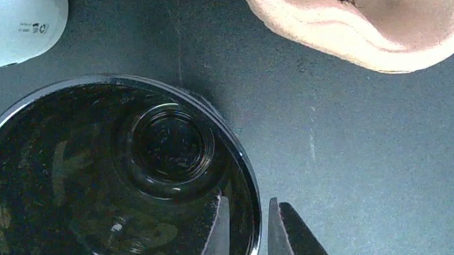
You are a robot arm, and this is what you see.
Distance from the fingertips to the white cup @ column 17, row 10: 12.4 centimeters.
